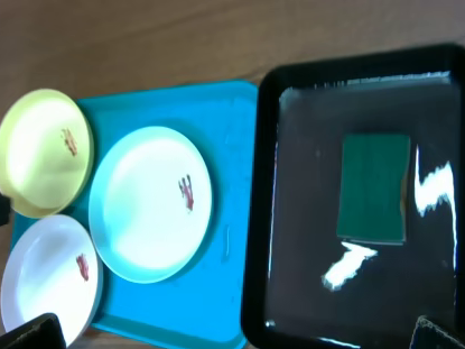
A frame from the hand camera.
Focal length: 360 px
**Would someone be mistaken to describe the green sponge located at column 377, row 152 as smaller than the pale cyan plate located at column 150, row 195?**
No.

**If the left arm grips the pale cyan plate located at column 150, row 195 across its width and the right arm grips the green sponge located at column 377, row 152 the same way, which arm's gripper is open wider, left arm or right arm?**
Left arm.

